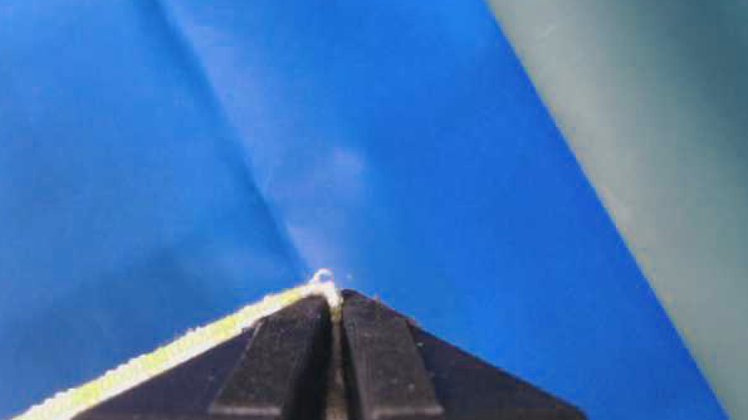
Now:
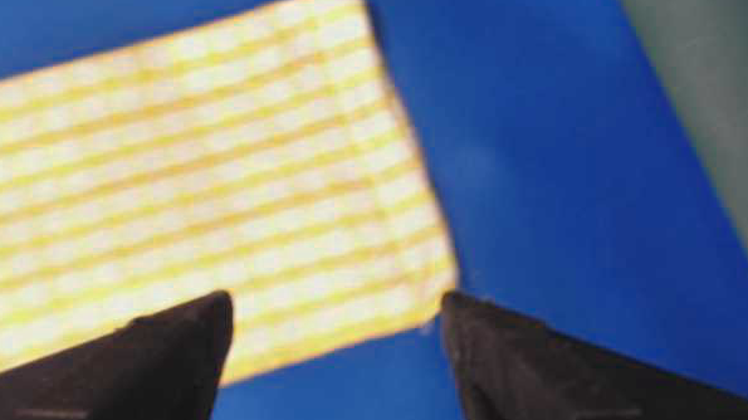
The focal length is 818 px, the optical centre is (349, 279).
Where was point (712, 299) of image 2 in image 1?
[561, 273]
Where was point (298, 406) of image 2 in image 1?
out of view
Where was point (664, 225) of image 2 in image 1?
[510, 205]
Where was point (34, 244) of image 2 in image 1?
out of view
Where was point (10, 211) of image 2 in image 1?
out of view
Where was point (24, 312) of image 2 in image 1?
out of view
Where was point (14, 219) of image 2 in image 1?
out of view
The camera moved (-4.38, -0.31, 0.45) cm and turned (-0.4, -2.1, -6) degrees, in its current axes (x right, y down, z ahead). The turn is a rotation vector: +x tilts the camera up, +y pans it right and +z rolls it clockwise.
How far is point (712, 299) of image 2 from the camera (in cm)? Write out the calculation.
Same point in image 1: (561, 273)
Lens distortion: small
Without the rotation = (561, 273) rotated by (0.4, 2.1, 6) degrees = (593, 291)
Disparity in x = 593 - 712 = -119 px
Pixels from centre = 593 - 349 = 244 px
Depth = (focal length * move right - pixels from centre * move ahead) / disparity = (818 * (-4.38) - 244 * 0.45) / (-119) = (-3582.84 - 109.8) / (-119) = -3692.64 / (-119) = 31.0 cm
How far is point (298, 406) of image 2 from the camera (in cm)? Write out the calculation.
Same point in image 1: out of view, so can't triangulate
Depth ~ 29.1 cm
